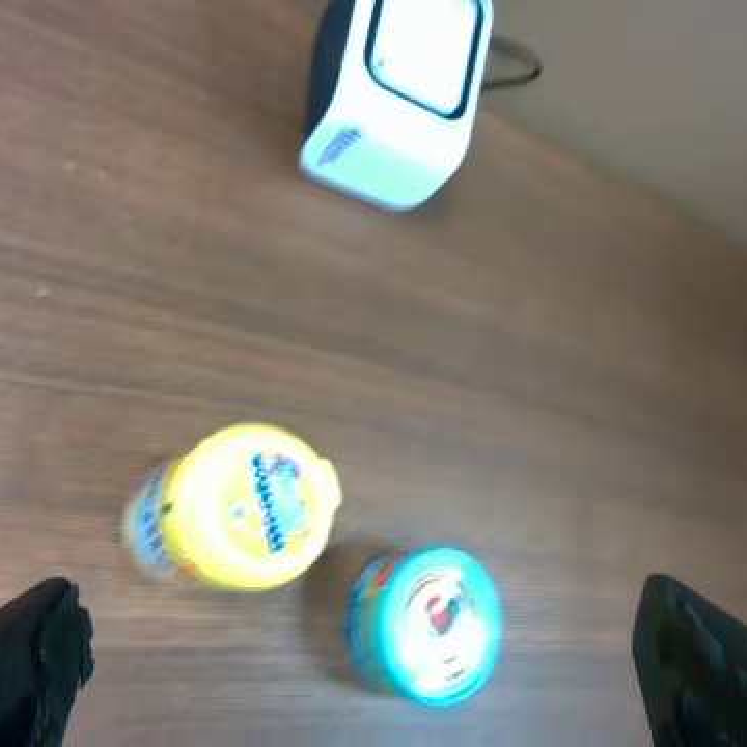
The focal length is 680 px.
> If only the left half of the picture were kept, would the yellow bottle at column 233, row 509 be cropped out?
no
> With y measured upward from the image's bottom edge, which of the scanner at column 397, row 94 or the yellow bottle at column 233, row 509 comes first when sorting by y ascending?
the yellow bottle
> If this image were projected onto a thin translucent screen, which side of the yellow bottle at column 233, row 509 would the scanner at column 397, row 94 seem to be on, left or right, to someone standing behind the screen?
left
